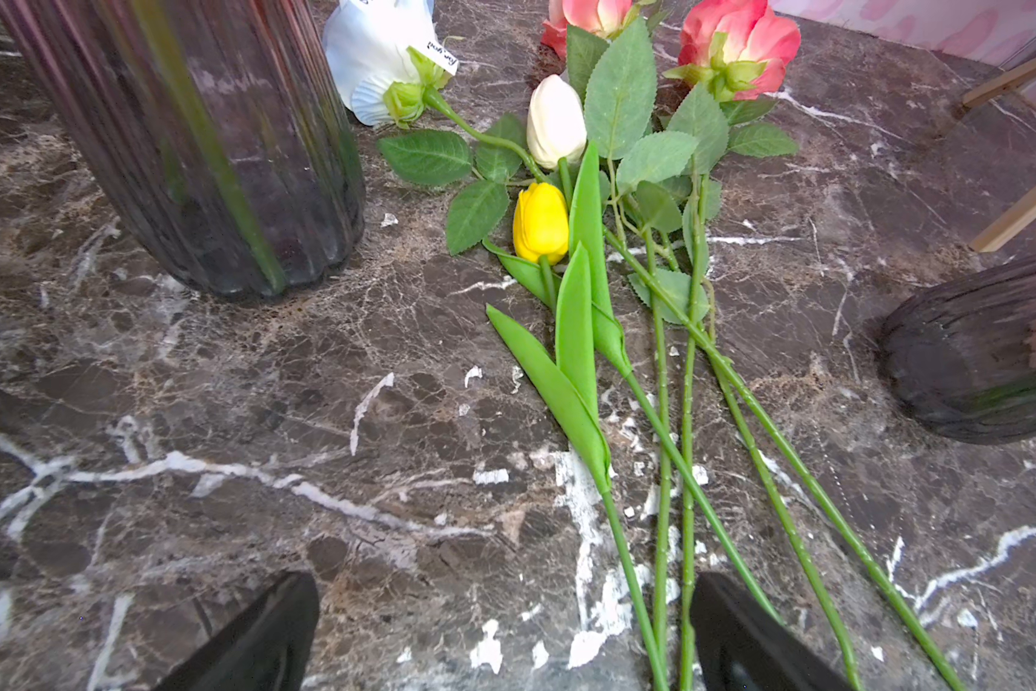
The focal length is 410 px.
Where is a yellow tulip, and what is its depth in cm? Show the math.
Location: (542, 216)
Endpoints: (541, 183), (541, 256)
Size in the image = 256 − 183 = 73 px
Actual size ≈ 4.1 cm
Depth = focal length × actual size ÷ size in the image = 410 × 4.1 ÷ 73 = 23.0 cm
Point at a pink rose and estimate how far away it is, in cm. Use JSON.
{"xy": [744, 66], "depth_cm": 29.3}
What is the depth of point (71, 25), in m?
0.103
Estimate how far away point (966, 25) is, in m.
0.488
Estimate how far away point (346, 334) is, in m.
0.213
